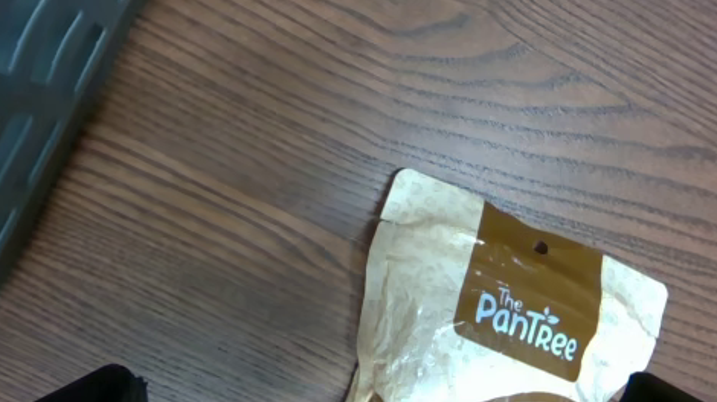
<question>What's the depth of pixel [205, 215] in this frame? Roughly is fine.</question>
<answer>~23 cm</answer>
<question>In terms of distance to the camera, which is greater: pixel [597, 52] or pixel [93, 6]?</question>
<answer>Pixel [597, 52]</answer>
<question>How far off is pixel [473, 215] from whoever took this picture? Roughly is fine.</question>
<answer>~23 cm</answer>
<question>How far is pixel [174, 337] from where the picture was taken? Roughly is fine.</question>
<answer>~23 cm</answer>
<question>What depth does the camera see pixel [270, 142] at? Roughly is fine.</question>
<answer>~23 cm</answer>
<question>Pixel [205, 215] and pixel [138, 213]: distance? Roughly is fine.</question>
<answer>~3 cm</answer>
